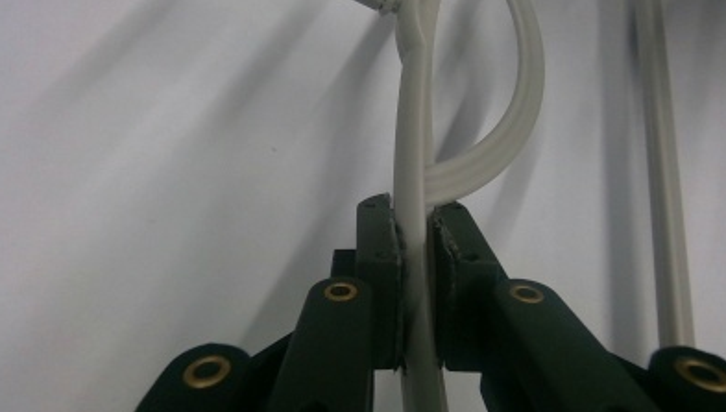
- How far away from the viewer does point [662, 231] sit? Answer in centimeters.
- 14.3 cm.
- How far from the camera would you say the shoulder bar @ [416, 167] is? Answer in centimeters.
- 8.6 cm.
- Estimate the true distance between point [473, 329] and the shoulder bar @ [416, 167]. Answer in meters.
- 0.035 m.
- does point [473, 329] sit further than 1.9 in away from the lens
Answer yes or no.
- Yes.
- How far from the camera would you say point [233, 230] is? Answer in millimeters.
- 140 mm.
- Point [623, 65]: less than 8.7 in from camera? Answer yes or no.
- Yes.
